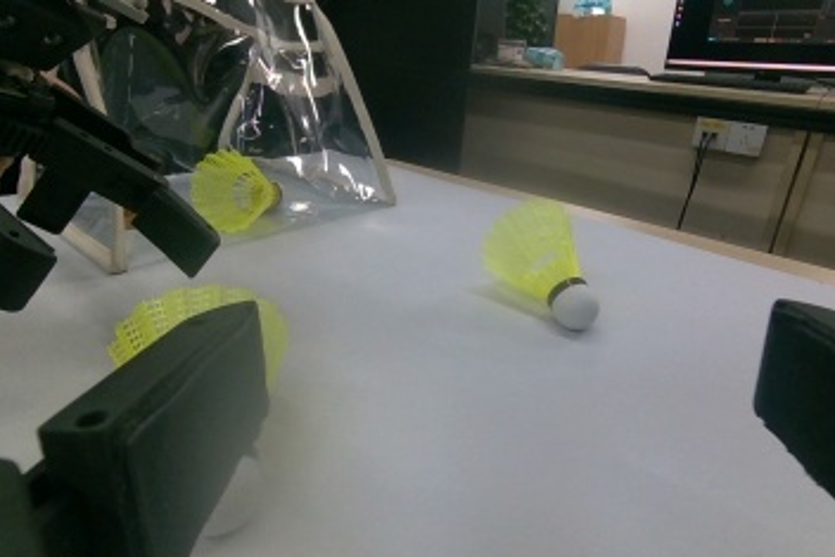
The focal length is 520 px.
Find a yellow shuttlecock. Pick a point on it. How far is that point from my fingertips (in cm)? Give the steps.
Where the fingertips would meet: at (504, 313), depth ≈ 11.2 cm
Yellow shuttlecock: at (233, 193), depth ≈ 40.7 cm
Ahead = object depth − fingertip depth = 40.7 − 11.2 = 29.5 cm
Right of the fingertips ≈ -19.1 cm
Down from the fingertips ≈ -7.8 cm
Straight-line distance = √(ahead² + right² + down²) = √(29.5² + (-19.1)² + (-7.8)²) = 36.0 cm
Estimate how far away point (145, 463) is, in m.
0.051
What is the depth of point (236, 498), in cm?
16.3
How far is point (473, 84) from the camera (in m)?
1.661
